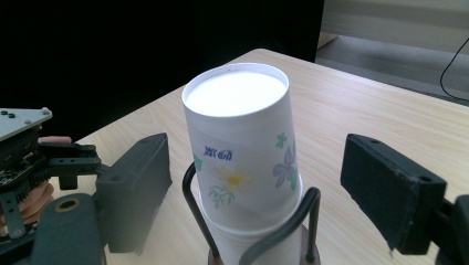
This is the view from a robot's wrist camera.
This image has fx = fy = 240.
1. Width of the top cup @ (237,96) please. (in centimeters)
roughly 5.5 cm
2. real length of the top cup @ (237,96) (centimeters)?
roughly 10.0 cm
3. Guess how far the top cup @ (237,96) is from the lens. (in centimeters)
roughly 11.9 cm
